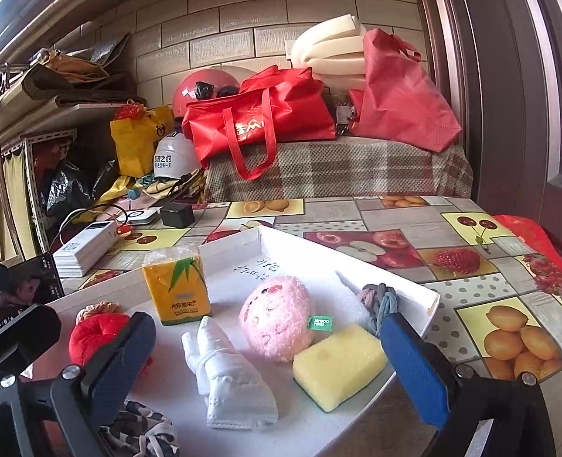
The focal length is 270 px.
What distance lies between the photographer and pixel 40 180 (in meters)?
0.739

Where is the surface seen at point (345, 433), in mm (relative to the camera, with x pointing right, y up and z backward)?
(34, -103, -104)

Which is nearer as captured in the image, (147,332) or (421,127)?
(147,332)

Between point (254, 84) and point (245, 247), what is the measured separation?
538 millimetres

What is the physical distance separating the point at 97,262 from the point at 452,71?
1015mm

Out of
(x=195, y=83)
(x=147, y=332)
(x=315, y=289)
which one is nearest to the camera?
(x=147, y=332)

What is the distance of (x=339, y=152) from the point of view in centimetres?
65.0

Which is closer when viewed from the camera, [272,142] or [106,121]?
[272,142]

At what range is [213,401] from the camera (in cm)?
12.7

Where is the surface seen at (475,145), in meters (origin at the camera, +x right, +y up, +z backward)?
(0.546, 0.235, -0.581)

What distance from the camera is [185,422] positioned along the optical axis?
0.138 meters

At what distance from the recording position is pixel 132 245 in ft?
1.432

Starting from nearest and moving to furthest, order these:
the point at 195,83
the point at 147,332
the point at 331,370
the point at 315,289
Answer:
1. the point at 147,332
2. the point at 331,370
3. the point at 315,289
4. the point at 195,83

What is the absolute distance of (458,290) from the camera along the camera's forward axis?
0.836ft

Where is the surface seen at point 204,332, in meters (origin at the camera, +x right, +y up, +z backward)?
(-0.054, -0.073, -0.174)

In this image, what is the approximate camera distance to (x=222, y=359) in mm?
151

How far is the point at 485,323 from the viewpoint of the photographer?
0.198m

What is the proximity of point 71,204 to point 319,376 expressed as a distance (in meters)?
1.031

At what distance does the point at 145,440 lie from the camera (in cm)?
9.6

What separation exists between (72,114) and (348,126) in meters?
0.906

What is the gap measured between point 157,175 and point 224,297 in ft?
2.332

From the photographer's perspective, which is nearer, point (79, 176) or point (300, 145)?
point (300, 145)

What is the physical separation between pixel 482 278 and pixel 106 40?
1514mm
